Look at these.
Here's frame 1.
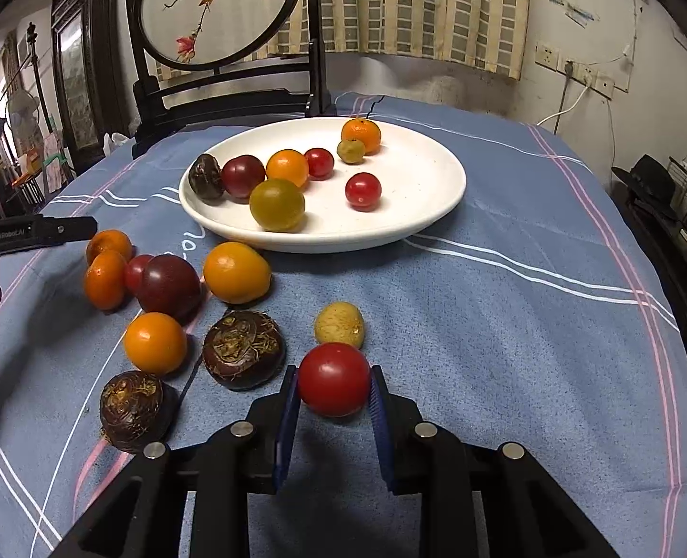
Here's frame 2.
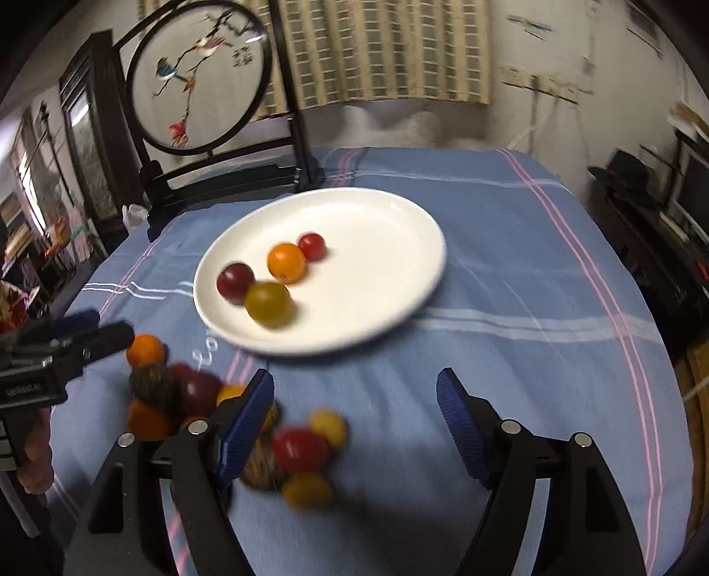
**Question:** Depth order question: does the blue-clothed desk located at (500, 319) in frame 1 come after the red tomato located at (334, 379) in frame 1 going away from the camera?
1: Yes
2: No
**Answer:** 1

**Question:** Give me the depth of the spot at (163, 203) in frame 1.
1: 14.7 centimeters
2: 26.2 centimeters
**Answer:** 2

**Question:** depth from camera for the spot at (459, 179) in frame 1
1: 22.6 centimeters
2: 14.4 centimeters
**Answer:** 1

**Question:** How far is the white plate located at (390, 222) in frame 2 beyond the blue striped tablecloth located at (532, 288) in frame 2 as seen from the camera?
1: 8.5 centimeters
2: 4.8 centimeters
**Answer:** 1

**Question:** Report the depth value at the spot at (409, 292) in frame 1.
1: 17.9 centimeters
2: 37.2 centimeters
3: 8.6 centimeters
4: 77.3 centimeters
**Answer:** 1

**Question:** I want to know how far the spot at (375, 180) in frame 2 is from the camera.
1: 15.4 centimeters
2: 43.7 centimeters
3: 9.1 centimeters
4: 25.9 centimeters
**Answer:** 2

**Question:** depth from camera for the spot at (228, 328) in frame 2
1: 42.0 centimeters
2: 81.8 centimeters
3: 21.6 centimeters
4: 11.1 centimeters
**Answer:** 3

